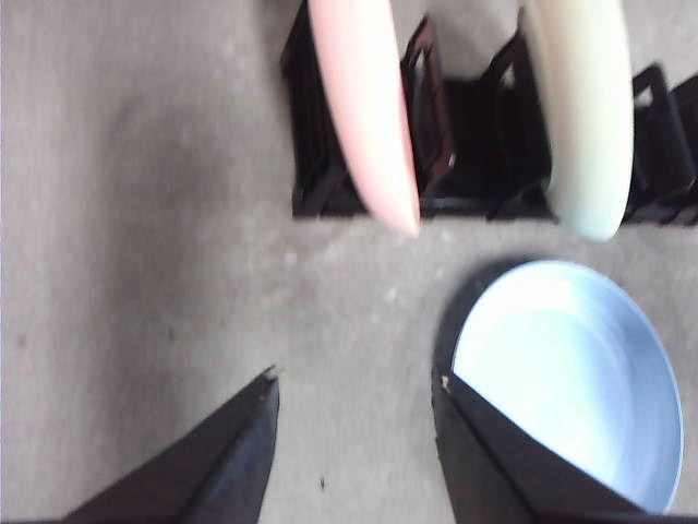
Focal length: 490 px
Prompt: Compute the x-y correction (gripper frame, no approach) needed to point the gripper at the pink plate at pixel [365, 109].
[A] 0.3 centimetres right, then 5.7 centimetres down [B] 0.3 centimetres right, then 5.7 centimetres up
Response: [B]

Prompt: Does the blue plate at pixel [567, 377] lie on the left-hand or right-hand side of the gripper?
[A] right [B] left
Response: [A]

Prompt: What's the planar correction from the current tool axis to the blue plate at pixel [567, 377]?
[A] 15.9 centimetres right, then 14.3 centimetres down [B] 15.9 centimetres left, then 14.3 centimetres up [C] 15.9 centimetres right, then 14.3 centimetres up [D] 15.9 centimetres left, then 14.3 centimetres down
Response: [A]

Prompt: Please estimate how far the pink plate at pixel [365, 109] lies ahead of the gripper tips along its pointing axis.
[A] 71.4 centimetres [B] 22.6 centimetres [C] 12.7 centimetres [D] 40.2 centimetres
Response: [C]

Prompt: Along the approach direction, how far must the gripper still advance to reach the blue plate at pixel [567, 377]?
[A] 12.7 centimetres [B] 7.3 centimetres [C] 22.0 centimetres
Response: [C]

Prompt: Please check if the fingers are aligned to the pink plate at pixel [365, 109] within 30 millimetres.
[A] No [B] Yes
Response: [A]

